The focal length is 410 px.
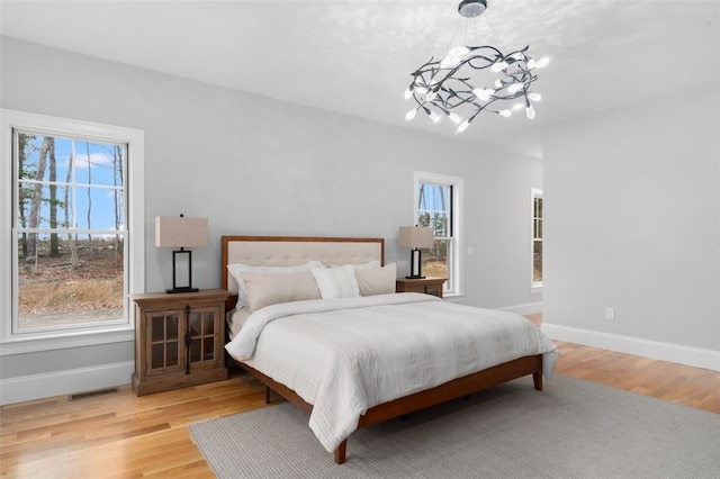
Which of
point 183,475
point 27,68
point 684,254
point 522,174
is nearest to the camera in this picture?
point 183,475

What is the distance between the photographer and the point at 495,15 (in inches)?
110

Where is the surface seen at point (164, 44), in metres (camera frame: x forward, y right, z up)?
(3.25, -1.53, 1.53)

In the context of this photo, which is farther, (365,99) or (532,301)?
(532,301)

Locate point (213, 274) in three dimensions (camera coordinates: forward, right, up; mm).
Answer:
(4066, -1439, -347)

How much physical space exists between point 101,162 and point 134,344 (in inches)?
63.8

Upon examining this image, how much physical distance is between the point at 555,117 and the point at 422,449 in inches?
170

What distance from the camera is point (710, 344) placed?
4078 mm

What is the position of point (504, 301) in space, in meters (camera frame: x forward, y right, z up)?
(6.65, 2.32, -1.00)

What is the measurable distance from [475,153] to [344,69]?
3247 millimetres

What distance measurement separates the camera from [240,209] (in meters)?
4.23

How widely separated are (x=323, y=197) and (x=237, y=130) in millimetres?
1179

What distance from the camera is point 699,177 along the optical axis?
13.7 ft

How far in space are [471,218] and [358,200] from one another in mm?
2061

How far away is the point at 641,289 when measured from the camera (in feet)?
15.0

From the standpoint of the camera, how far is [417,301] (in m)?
3.94

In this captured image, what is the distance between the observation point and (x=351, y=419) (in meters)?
2.14

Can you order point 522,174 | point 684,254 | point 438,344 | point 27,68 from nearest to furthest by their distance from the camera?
point 438,344
point 27,68
point 684,254
point 522,174

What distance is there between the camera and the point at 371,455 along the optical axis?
7.76 feet

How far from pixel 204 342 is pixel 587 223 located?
4515 mm

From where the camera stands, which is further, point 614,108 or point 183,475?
point 614,108

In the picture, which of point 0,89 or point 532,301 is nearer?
point 0,89

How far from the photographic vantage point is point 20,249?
3.29 m
